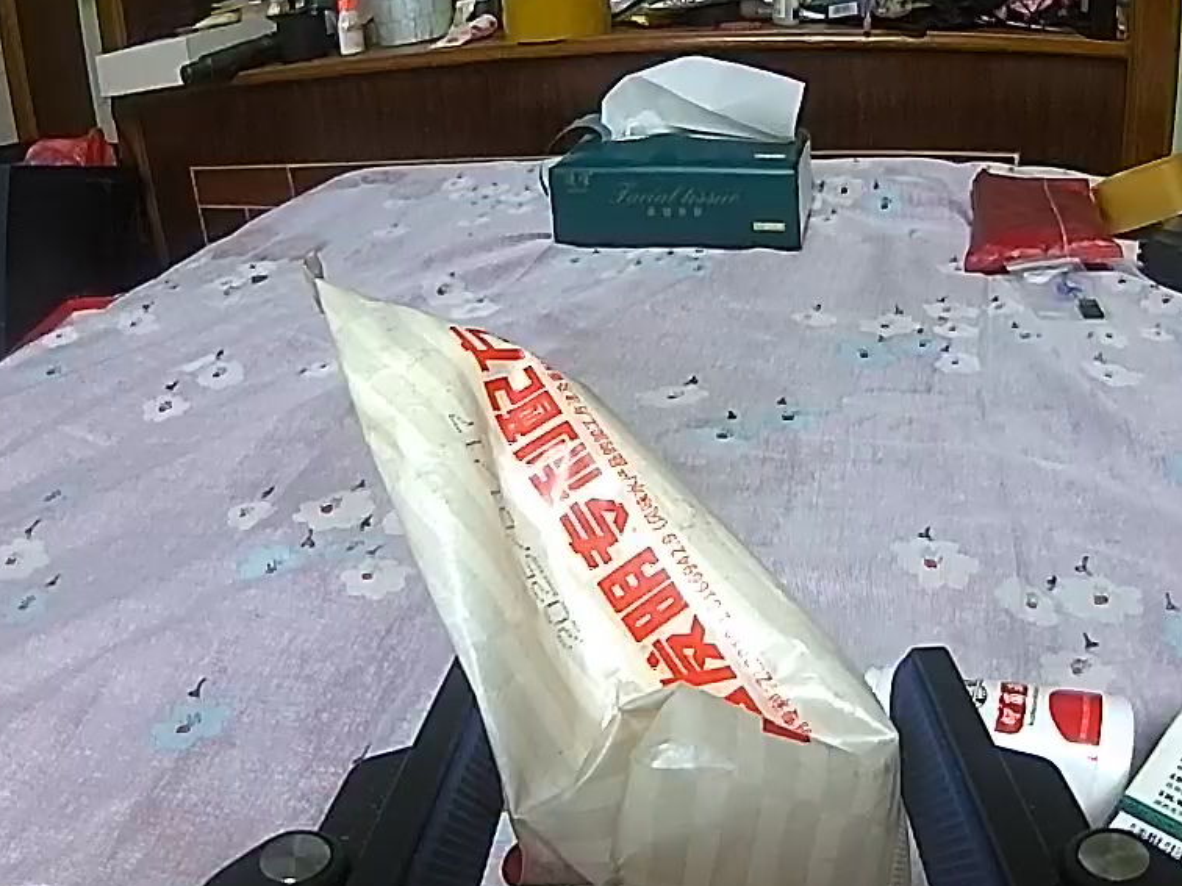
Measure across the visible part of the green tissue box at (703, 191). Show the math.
Physical size ≈ 15.1 cm
Endpoints: (549, 191), (810, 191)
Apparent size = 810 - 549 = 261 px
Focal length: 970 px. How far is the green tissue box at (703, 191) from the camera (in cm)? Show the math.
Depth = focal length · physical size / apparent size = 970 · 15.1 / 261 = 56.1 cm
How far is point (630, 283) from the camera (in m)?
0.499
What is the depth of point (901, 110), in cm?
83.7
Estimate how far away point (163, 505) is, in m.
0.324
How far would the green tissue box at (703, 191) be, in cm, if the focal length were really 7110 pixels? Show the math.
Depth = focal length · physical size / apparent size = 7110 · 15.1 / 261 = 411.3 cm
